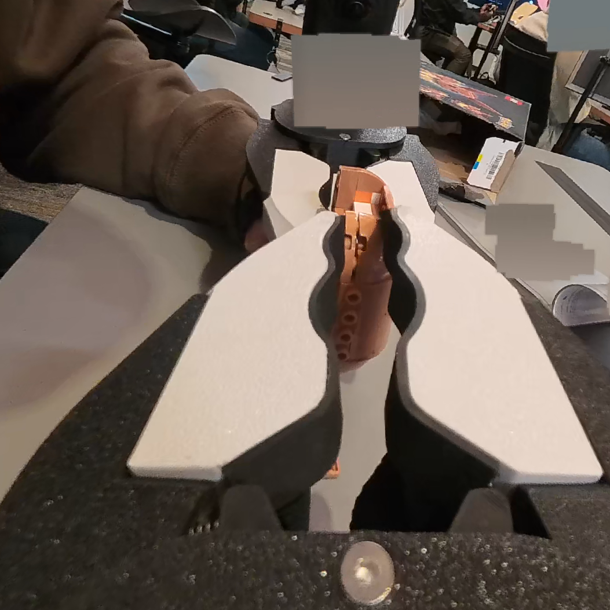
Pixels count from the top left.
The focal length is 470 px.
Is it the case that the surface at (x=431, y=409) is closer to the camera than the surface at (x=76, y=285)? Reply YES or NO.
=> YES
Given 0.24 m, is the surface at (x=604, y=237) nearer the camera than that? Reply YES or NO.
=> NO
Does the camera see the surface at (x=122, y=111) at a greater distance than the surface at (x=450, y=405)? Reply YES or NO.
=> YES
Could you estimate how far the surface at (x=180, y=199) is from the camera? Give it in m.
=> approx. 0.340 m
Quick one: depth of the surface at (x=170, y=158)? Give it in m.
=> approx. 0.329 m
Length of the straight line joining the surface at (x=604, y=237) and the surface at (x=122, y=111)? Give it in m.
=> approx. 0.545 m
